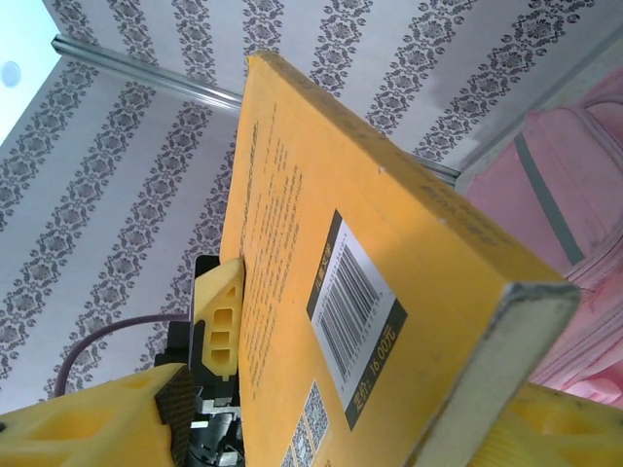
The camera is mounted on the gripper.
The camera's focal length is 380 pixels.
**Question:** Which of the point at column 192, row 139 or the point at column 417, row 311 is the shorter distance from the camera?
**Answer:** the point at column 417, row 311

**Question:** Which of the point at column 390, row 452 or the point at column 100, row 343 is the shorter distance from the camera?
**Answer:** the point at column 390, row 452

**Question:** Which of the point at column 252, row 155 or the point at column 278, row 391 is the shorter distance from the camera?
**Answer:** the point at column 278, row 391

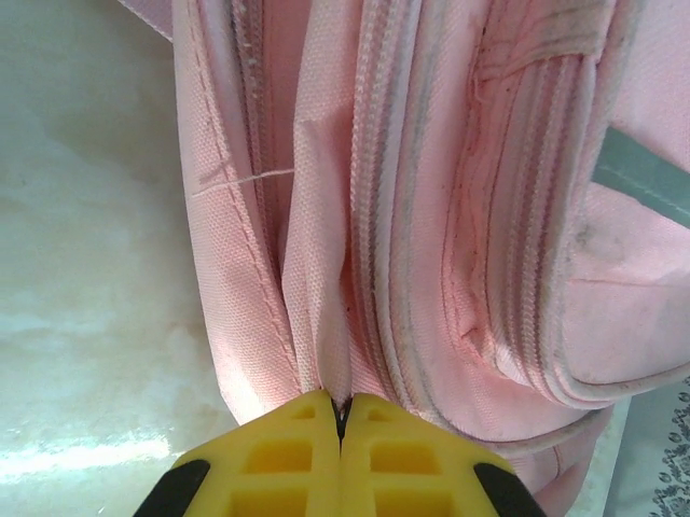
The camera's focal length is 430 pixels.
**Question:** Which of the point at column 22, row 381 or the point at column 397, row 312 is the shorter distance from the camera?
**Answer:** the point at column 397, row 312

